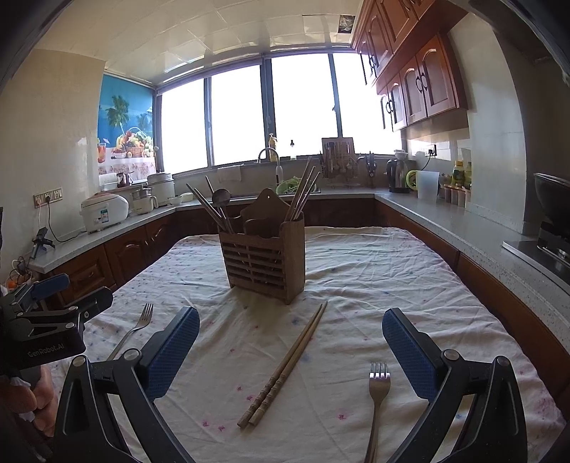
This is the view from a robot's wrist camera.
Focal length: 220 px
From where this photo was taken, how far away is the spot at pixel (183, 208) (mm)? It's roughly 1480 mm from the lens.
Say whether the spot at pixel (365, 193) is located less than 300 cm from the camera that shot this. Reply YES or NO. YES
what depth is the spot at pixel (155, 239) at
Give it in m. 1.270 m or so.
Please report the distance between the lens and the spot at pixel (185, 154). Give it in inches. 81.9 in or so.
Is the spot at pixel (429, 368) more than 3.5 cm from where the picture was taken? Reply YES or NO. YES
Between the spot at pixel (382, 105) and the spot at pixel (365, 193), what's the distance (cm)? Straight line: 97.5 cm.
